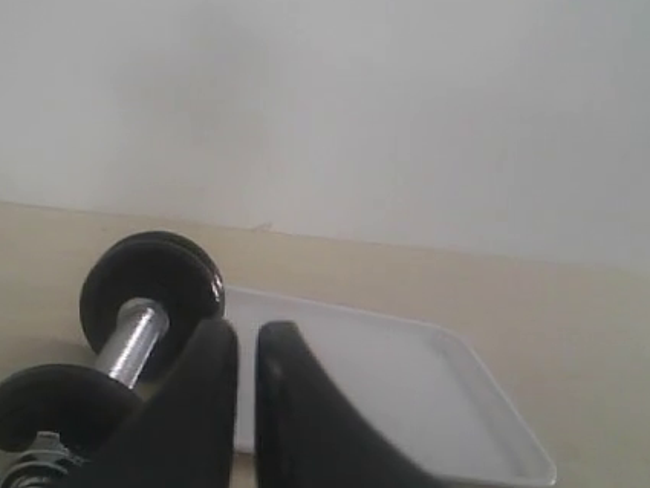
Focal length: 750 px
What's the camera's distance to the bar at (130, 340) (cm)? Just the number.
Answer: 42.7
I want to know how far pixel (94, 129) is from the camera. Report lengths in cm. Just the number.
Answer: 66.2
Report the depth value at pixel (216, 0). Report lengths in cm. Just the number.
Answer: 64.4
Depth-wise, which is further back, pixel (425, 438) or pixel (373, 352)?
Answer: pixel (373, 352)
Estimate the distance from the camera to pixel (346, 250). Report lengths in cm. Just the number.
Answer: 81.5
Depth to pixel (172, 101), please. Report lengths in cm. Just the number.
Answer: 67.7
Tell me how far into the scene pixel (638, 242) sits, measured from the camera. Report lengths in cm. Just the number.
Answer: 101.4
